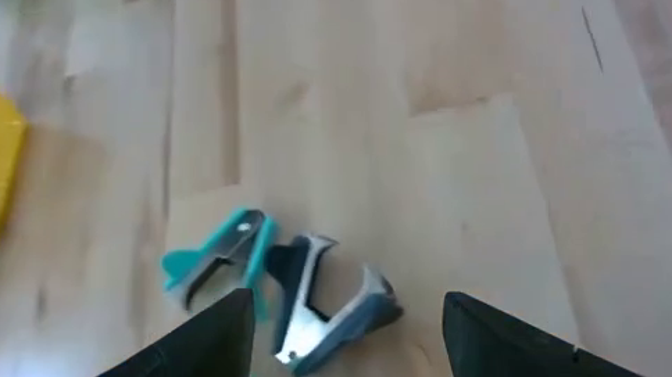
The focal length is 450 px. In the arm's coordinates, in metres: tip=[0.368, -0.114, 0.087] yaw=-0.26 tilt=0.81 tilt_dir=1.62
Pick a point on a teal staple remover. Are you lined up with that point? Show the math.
Teal staple remover: at (238, 243)
Where the gripper would land if lowered straight down: (396, 356)
Gap right in the image ≈ -0.069 m
Gap up in the image ≈ 0.054 m
Image right, in the arm's axes = (cos(yaw), sin(yaw)) = (cos(-0.26), sin(-0.26)) = (0.966, -0.257)
Image up, in the arm's axes = (-sin(yaw), cos(yaw)) = (0.257, 0.966)
Move = gap right * image right + gap up * image up = -0.069 * (0.966, -0.257) + 0.054 * (0.257, 0.966) = (-0.053, 0.070) m
Goal = tip + move = (0.368, -0.114) + (-0.053, 0.070) = (0.315, -0.044) m
Distance to move = sqrt((-0.053)^2 + 0.070^2) = 0.088 m
Lined up (within 0.02 m)? 0.088 >= 0.02, so no
